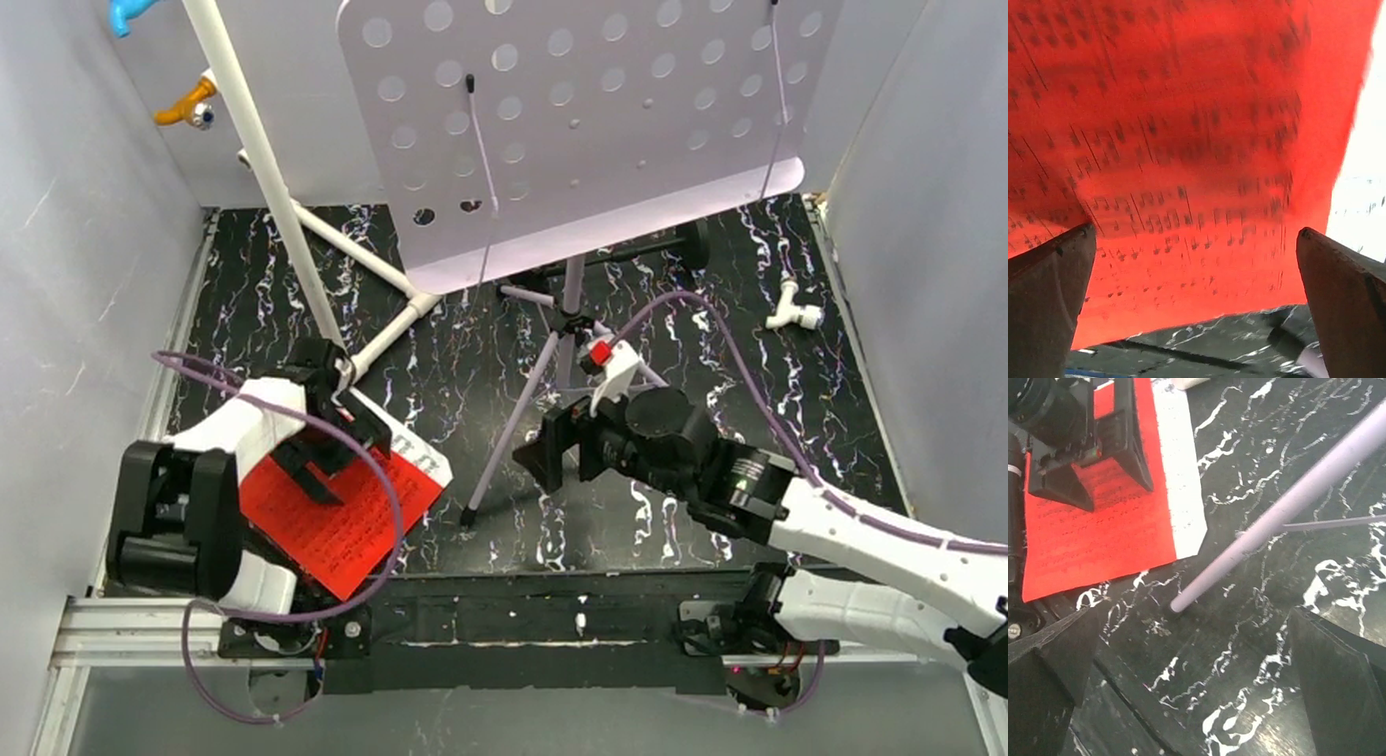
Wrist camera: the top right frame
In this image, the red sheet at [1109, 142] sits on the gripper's left.
